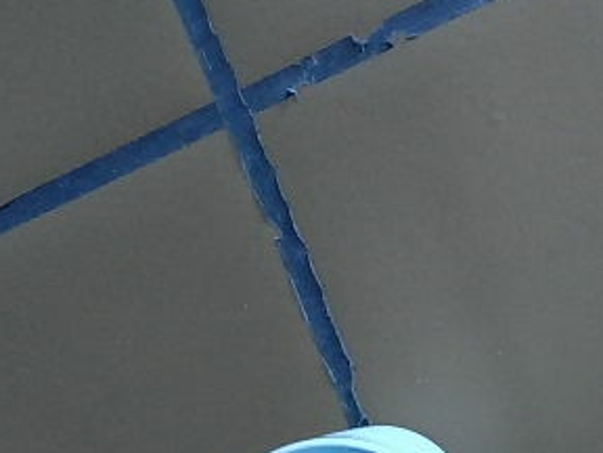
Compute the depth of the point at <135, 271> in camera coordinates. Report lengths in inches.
Looks like 13.6 inches.
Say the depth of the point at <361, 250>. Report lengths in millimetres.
The point at <361, 250> sits about 327 millimetres away.
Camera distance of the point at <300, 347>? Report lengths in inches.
Approximately 13.0 inches.
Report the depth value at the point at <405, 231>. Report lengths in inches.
Roughly 12.7 inches from the viewpoint.
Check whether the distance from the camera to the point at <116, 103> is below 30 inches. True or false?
True.
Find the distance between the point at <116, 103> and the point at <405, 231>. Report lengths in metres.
0.112 metres
